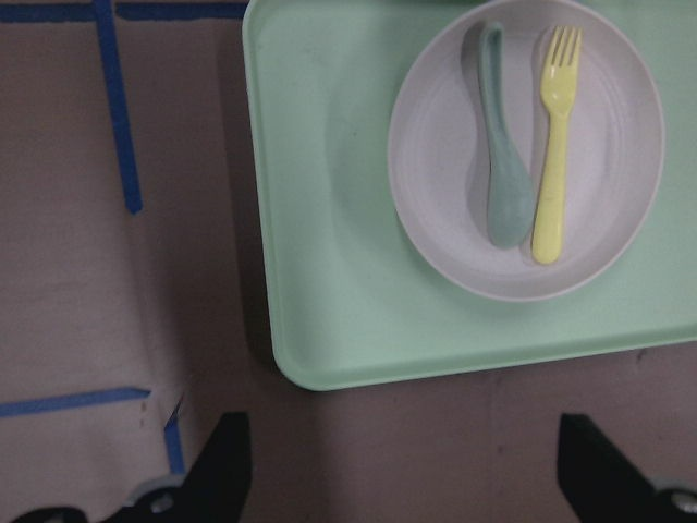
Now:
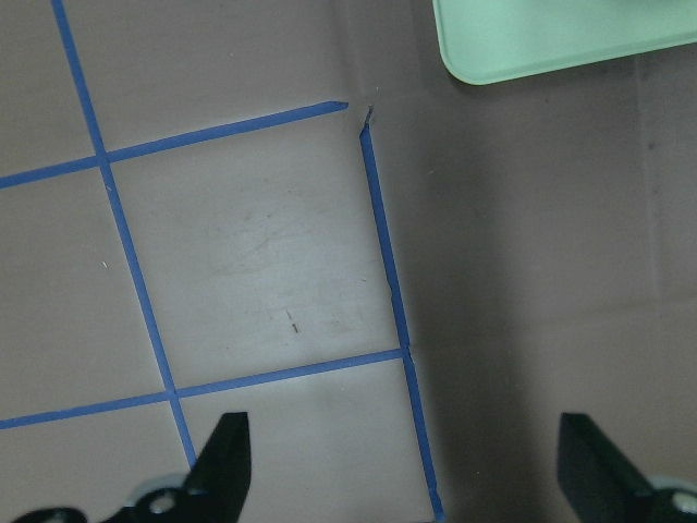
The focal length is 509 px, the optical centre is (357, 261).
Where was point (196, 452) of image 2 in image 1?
out of view
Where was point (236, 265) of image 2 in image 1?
out of view
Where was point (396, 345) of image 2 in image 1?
out of view
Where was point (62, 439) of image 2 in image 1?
out of view
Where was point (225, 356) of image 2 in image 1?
out of view
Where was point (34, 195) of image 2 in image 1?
out of view
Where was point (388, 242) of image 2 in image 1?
out of view
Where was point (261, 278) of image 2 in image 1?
out of view
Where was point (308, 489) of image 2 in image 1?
out of view
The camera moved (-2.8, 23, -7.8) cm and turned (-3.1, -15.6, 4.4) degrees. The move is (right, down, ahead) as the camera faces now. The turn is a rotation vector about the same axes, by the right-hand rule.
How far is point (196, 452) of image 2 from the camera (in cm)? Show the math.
In image 1: out of view, so can't triangulate
Depth: about 52.2 cm
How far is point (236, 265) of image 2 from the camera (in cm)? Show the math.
In image 1: out of view, so can't triangulate
Depth: about 48.0 cm
